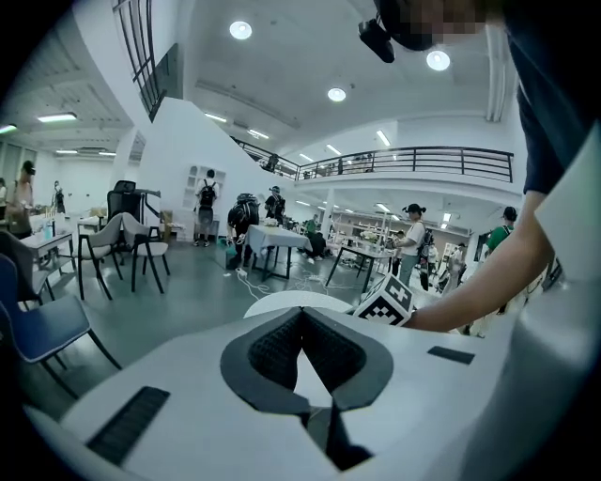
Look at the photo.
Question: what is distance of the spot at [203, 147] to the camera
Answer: 299.5 centimetres

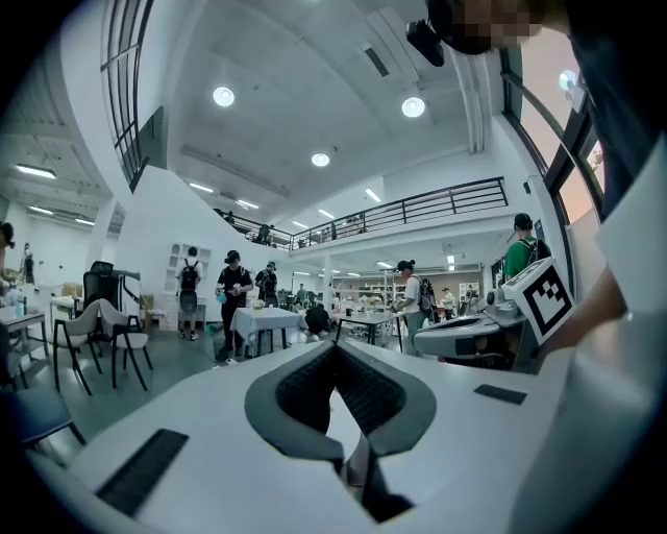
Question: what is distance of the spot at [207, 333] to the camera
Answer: 275.5 centimetres

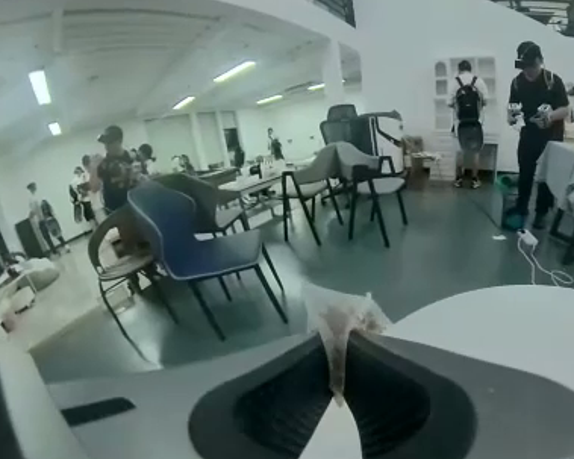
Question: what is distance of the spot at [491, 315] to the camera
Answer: 21.8 centimetres

